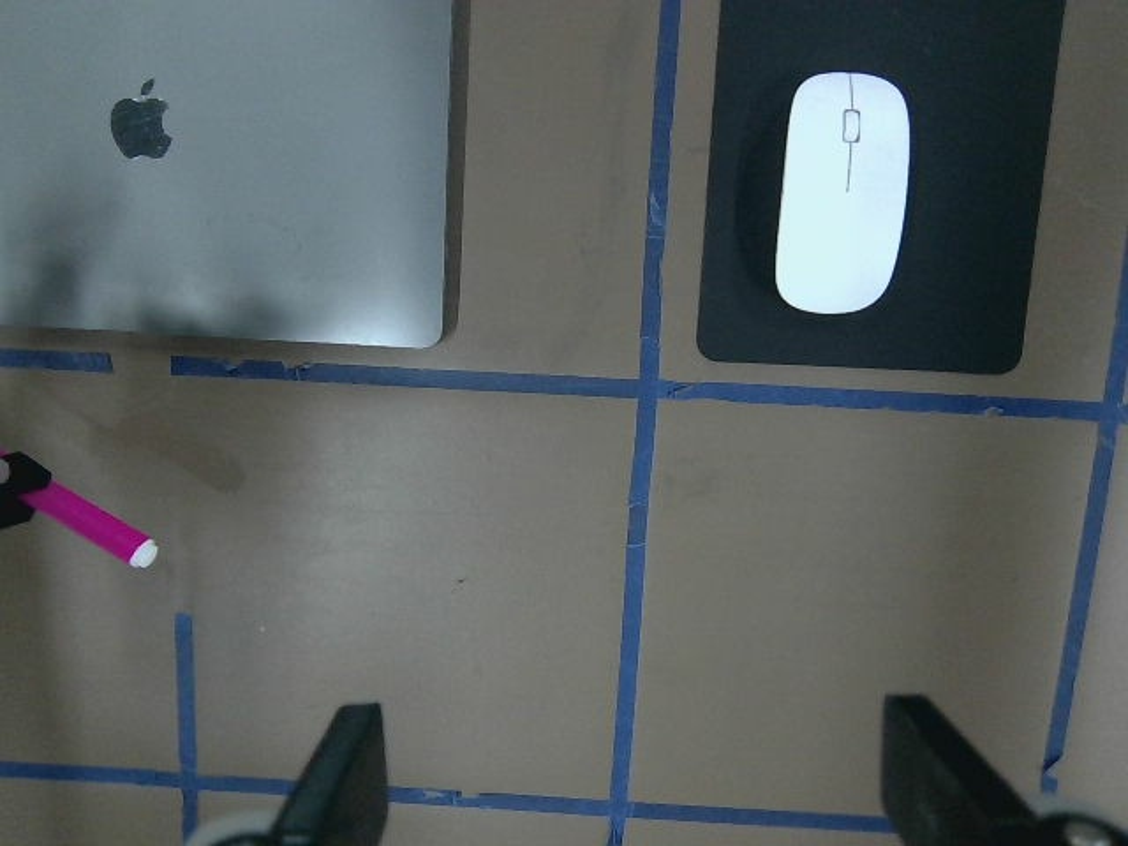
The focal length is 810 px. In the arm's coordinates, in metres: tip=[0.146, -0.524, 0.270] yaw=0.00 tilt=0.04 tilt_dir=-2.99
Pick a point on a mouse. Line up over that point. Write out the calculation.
Mouse: pixel (843, 198)
Where the gripper would land: (613, 481)
Offset right in the image: about 0.111 m
Offset up in the image: about 0.139 m
Image right, in the arm's axes = (cos(yaw), sin(yaw)) = (cos(0.00), sin(0.00)) = (1.000, 0.000)
Image up, in the arm's axes = (-sin(yaw), cos(yaw)) = (0.000, 1.000)
Move = offset right * image right + offset up * image up = 0.111 * (1.000, 0.000) + 0.139 * (0.000, 1.000) = (0.111, 0.139) m
New position = tip + move = (0.146, -0.524) + (0.111, 0.139) = (0.257, -0.385) m
Distance to move = sqrt(0.111^2 + 0.139^2) = 0.178 m
Lined up to begin with (within 0.02 m)? 0.178 >= 0.02, so no
